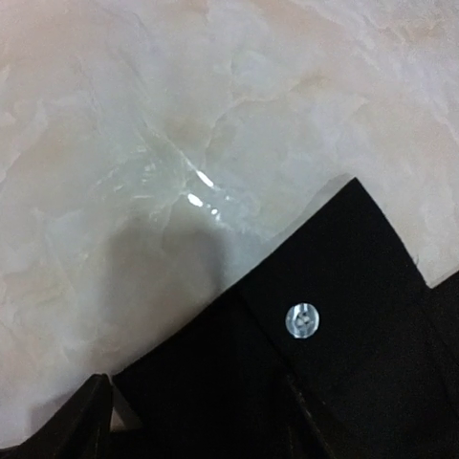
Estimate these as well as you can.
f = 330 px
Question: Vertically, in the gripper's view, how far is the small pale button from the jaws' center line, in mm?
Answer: Up: 15 mm

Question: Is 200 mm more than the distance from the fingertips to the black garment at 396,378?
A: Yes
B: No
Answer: A: Yes

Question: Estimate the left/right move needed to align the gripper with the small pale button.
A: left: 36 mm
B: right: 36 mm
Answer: B: right: 36 mm

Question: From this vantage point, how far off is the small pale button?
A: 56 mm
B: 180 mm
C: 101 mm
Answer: C: 101 mm

